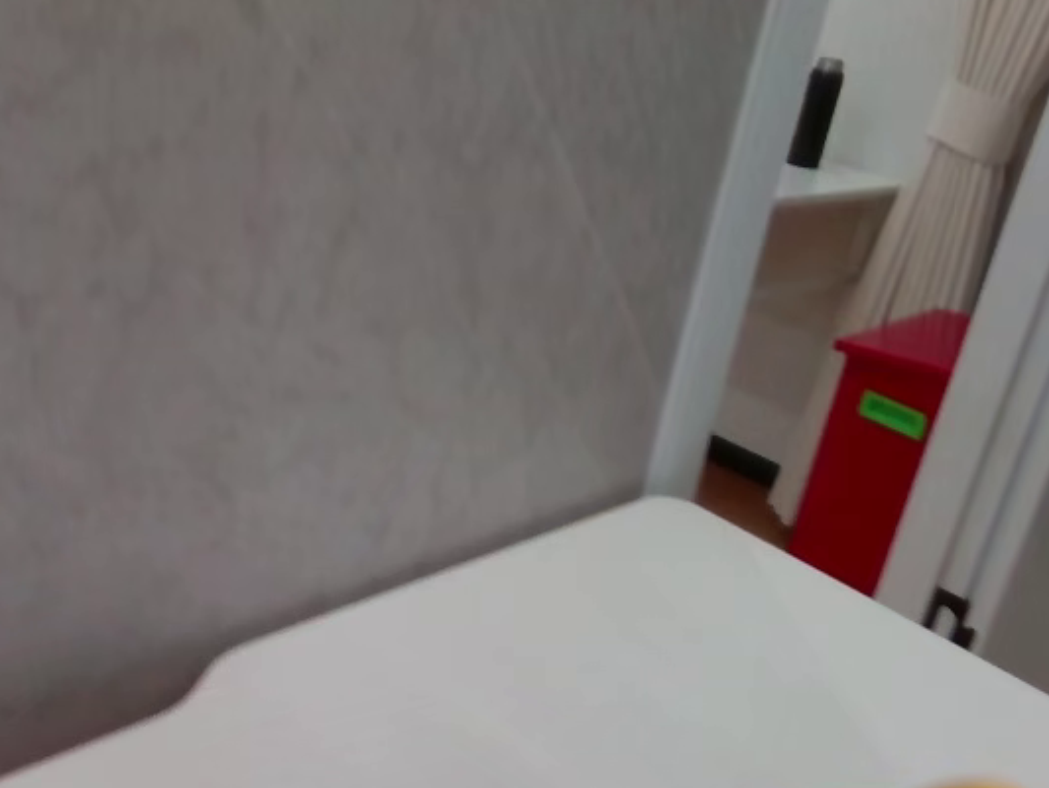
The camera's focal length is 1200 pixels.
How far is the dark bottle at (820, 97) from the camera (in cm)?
229.3
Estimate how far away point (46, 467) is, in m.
0.50
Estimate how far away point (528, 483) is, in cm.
77.0
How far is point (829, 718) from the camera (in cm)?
64.2
